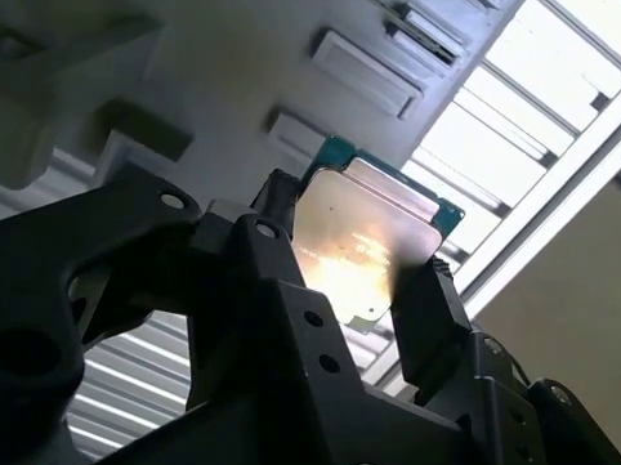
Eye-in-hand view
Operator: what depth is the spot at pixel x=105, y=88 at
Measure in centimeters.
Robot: 21.3
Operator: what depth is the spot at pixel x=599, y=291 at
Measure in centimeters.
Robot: 126.9
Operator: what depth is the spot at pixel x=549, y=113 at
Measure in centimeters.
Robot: 28.0
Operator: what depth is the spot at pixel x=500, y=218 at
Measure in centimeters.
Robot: 31.2
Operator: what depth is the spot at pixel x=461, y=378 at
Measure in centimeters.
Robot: 10.4
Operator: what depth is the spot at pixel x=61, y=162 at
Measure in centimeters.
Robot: 30.4
